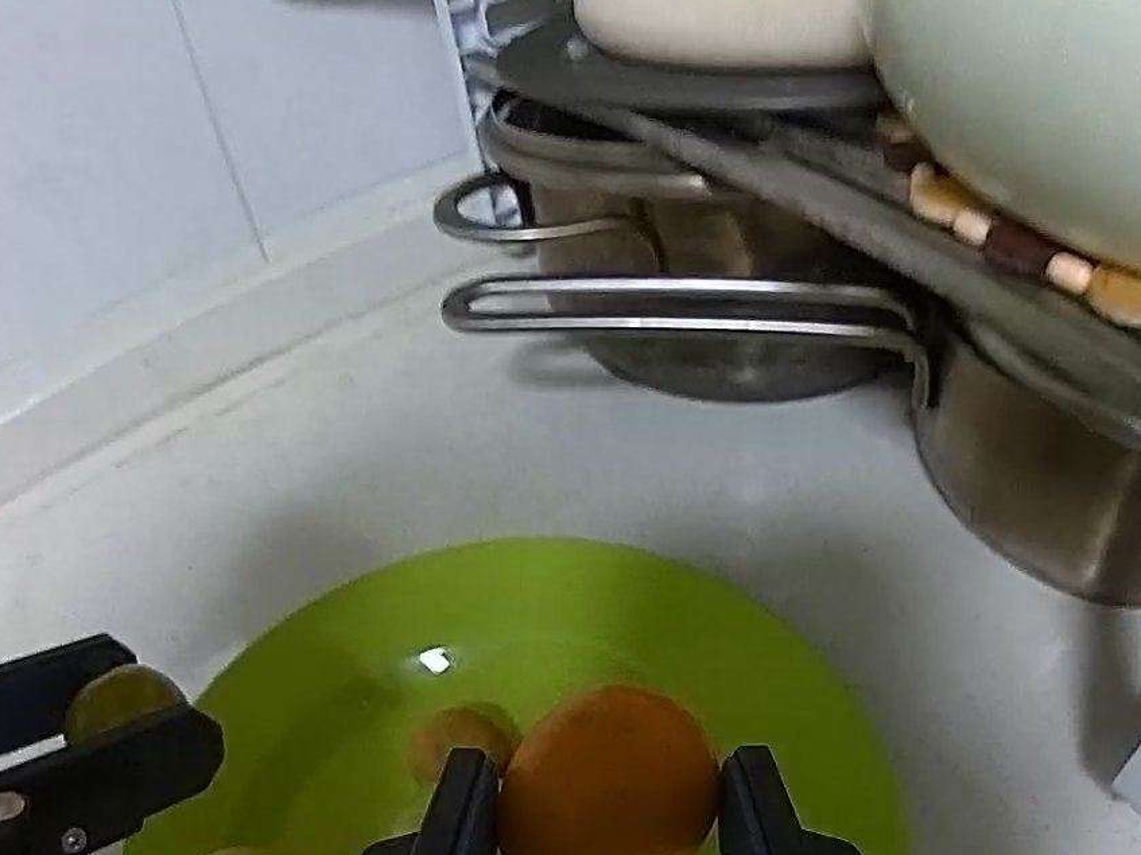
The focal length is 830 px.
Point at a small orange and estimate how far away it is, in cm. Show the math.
Location: (606, 801)
Edges: (514, 751), (700, 844)
Size in pixels = √((700 − 514)² + (844 − 751)²) = 208 px
Physical size ≈ 2.9 cm
Distance from the camera = focal length × physical size ÷ size in pixels = 830 × 2.9 ÷ 208 = 11.6 cm
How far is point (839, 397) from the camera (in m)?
0.328
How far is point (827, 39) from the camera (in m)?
0.216
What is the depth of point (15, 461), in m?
0.358
